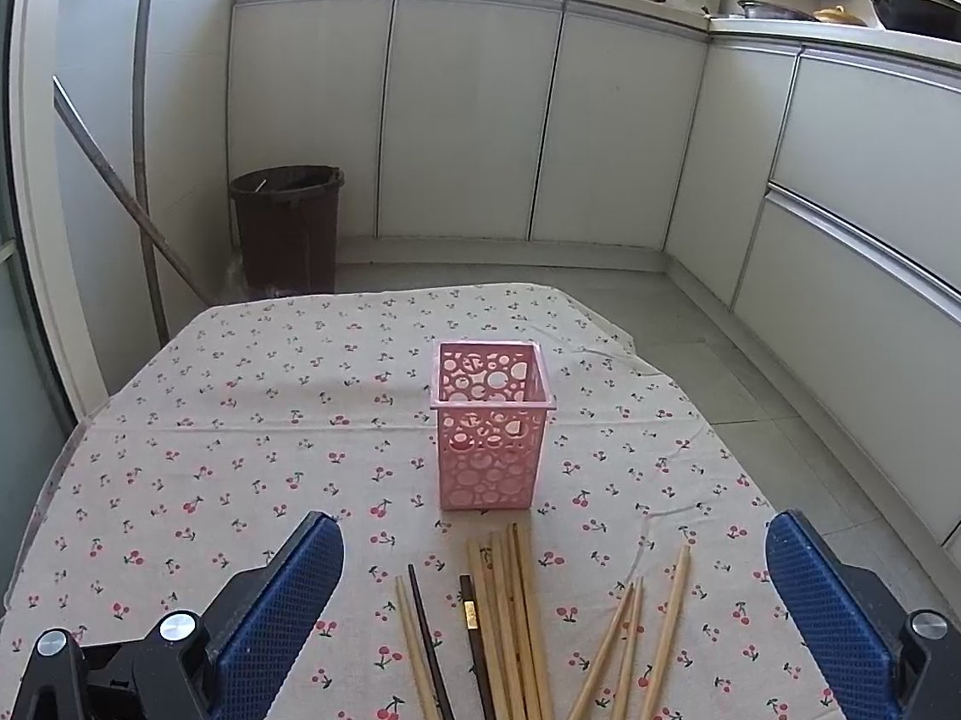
**Question:** Would the thin wooden chopstick near 682,562 be in the half of this photo touching the neighbouring image if the neighbour went on the left?
**Answer:** no

**Question:** Which side of centre would the thin wooden chopstick near 682,562 appear on in a copy of this photo wrongly mirrored left-to-right twice, right or left?
**Answer:** right

**Question:** If an object at the centre and the thin bamboo chopstick near 635,612 were listed from left to right, would the thin bamboo chopstick near 635,612 be listed before or after the centre object?
**Answer:** after

